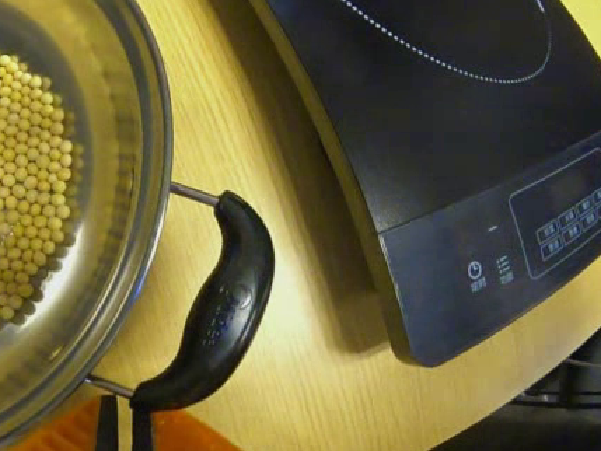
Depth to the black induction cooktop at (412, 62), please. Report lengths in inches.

8.2 in.

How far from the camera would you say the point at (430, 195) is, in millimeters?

198 mm.

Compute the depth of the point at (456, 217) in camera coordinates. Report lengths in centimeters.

20.1 cm.

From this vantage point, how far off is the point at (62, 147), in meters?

0.181 m.

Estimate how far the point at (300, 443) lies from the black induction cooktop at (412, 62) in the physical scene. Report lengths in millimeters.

218 mm.

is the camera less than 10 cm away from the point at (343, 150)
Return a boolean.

False

